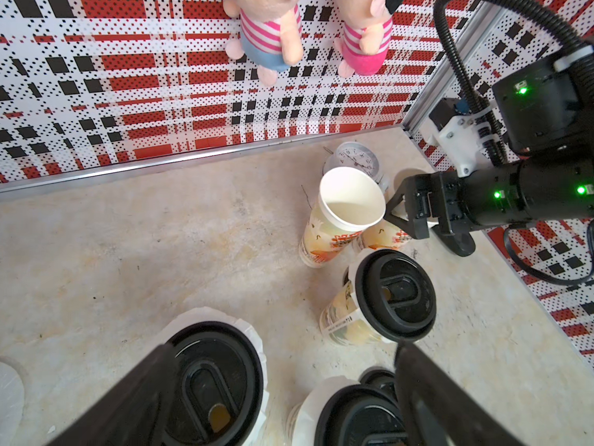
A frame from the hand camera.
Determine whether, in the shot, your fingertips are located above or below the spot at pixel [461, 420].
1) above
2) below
1)
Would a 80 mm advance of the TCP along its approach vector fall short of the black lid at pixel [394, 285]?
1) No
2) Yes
2)
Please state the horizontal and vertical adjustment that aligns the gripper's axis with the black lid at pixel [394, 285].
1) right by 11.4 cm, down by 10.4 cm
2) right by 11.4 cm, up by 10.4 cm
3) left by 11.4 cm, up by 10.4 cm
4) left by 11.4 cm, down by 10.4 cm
1)
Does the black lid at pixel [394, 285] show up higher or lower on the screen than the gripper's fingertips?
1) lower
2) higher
2)
